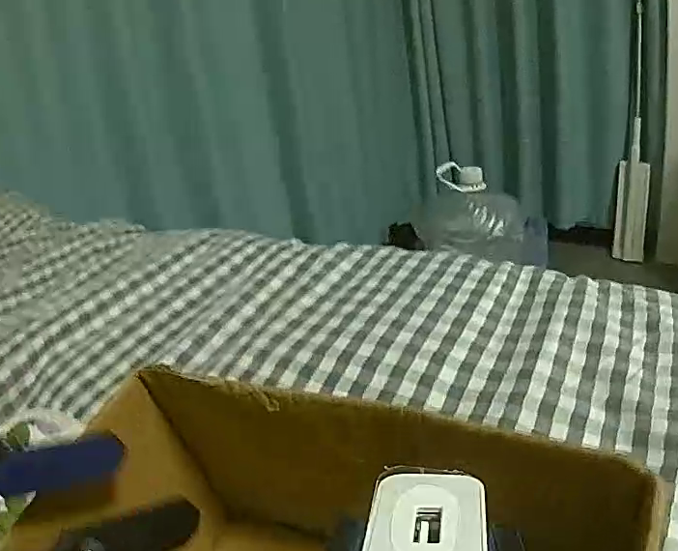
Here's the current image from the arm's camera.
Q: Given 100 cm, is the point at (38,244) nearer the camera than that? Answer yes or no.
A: yes
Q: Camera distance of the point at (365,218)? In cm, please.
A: approx. 203.4 cm
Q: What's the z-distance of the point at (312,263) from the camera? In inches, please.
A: approx. 20.3 in
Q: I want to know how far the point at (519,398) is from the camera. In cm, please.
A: approx. 31.2 cm
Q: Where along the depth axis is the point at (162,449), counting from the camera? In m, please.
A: approx. 0.261 m
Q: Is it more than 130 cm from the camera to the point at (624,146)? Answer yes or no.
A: yes
